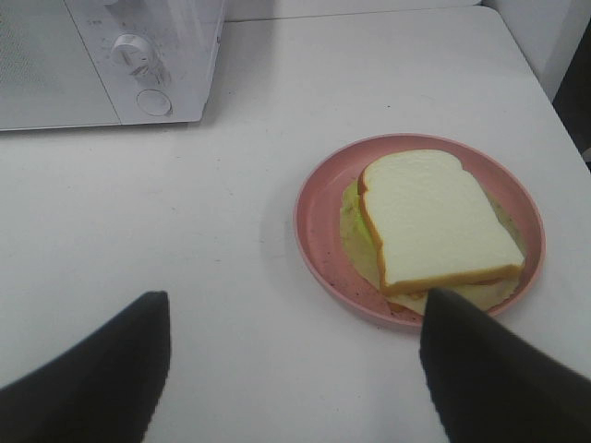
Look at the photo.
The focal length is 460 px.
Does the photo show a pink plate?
Yes

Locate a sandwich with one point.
(434, 217)

